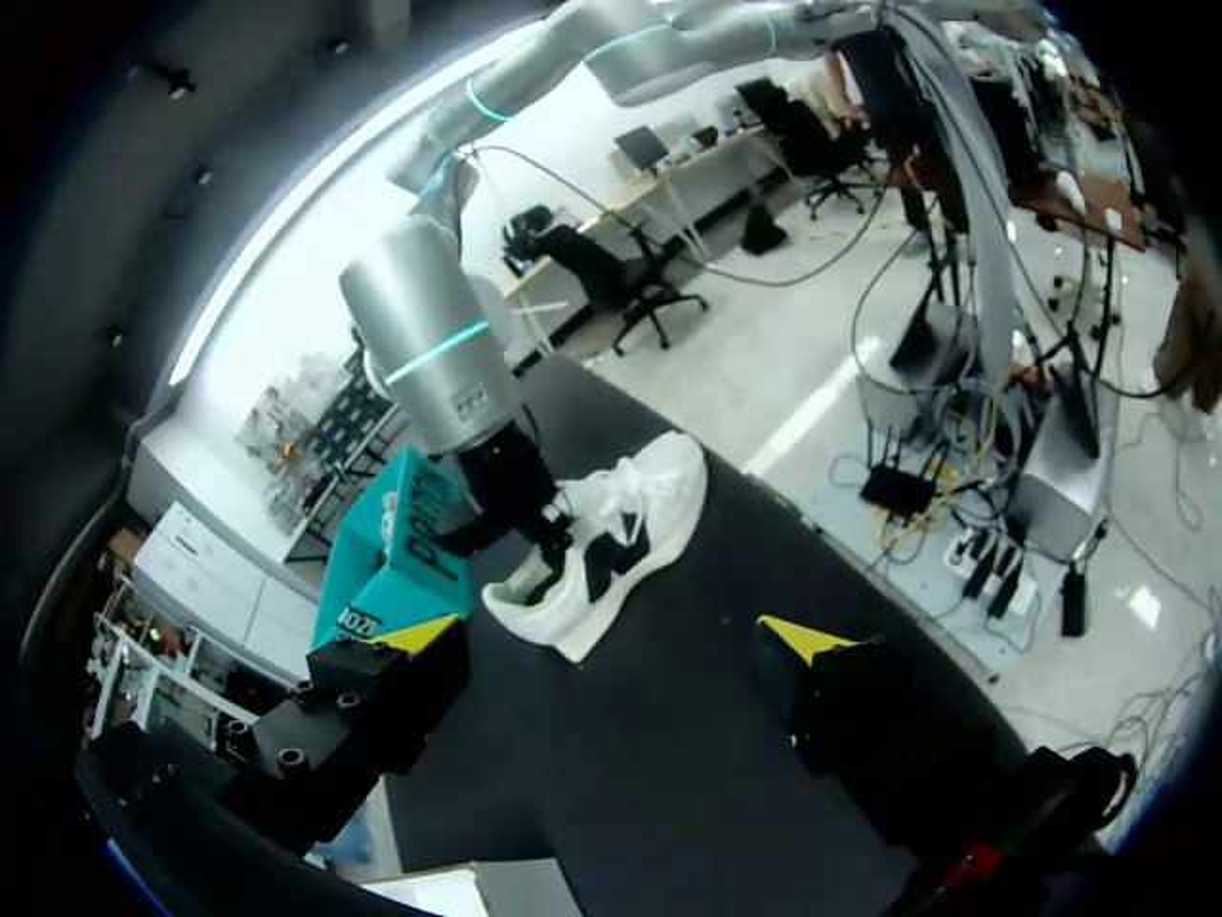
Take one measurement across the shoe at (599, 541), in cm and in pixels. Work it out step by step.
Actual size ≈ 27.4 cm
Opposite edges: (515, 632), (694, 442)
Size in pixels = √((694 - 515)² + (632 - 442)²) = 261 px
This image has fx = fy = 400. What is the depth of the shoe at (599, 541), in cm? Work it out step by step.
Depth = focal length · actual size / size in pixels = 400 · 27.4 / 261 = 42.0 cm
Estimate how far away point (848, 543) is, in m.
0.928
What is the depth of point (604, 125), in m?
2.523
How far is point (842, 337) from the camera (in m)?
1.518
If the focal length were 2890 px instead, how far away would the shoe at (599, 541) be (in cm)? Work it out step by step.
Depth = focal length · actual size / size in pixels = 2890 · 27.4 / 261 = 303.4 cm
